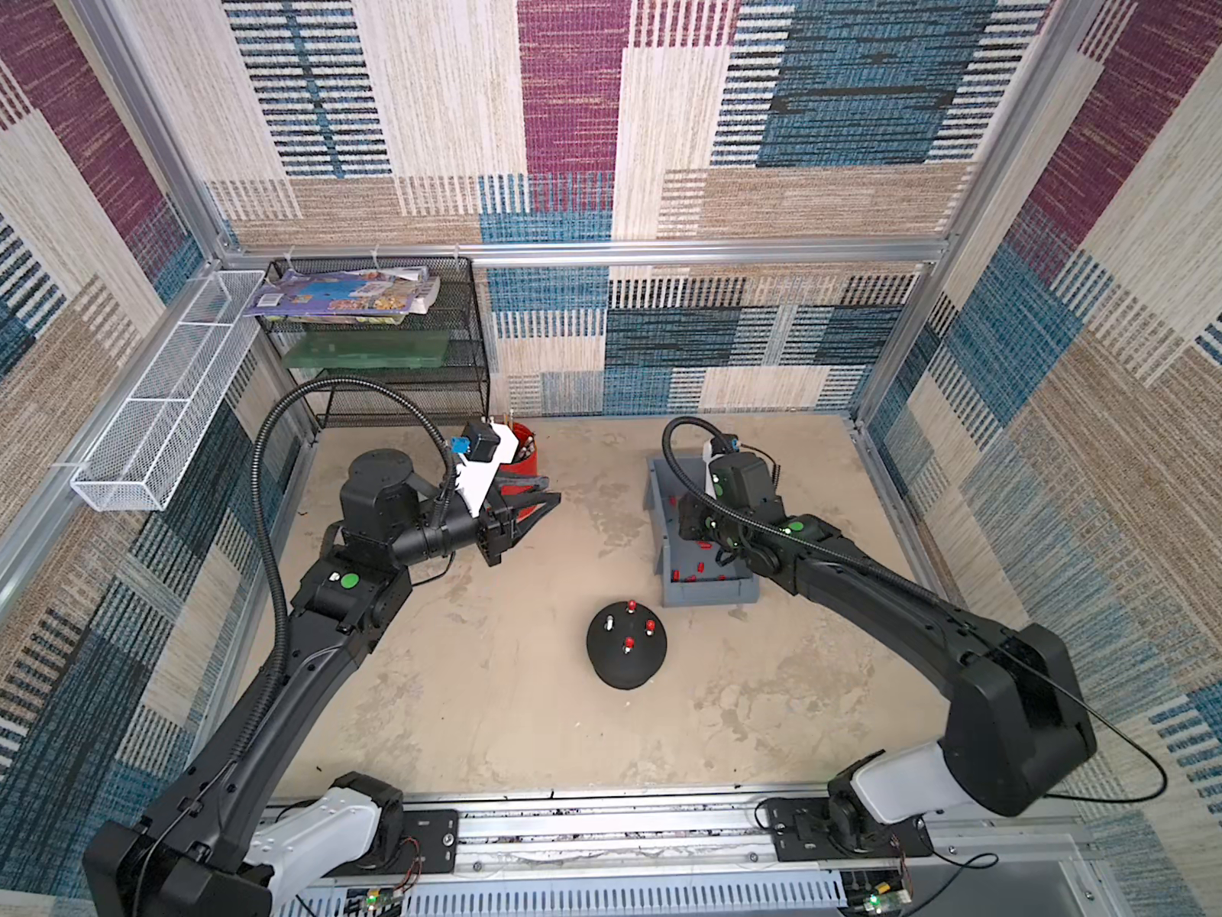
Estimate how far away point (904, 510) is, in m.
1.134
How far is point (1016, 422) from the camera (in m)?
0.853
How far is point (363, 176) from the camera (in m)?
0.865
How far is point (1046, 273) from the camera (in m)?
0.788
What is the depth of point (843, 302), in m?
1.065
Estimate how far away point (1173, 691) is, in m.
0.640
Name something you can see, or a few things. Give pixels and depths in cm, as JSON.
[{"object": "white wire mesh basket", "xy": [137, 458], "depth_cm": 71.8}, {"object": "black wire shelf rack", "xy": [416, 372], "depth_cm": 117.7}, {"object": "black dome screw fixture", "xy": [628, 641], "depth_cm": 79.1}, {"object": "colourful book on shelf", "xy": [376, 295], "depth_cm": 83.6}]
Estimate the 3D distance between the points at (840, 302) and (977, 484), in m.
0.391
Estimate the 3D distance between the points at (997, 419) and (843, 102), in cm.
51.9
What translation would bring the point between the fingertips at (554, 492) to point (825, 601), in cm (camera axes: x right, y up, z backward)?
27.5, -10.8, 7.3
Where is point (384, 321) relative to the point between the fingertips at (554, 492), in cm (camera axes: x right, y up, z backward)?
-23.8, 23.3, -14.6
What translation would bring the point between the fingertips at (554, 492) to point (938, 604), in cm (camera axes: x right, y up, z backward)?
33.7, -9.4, 15.2
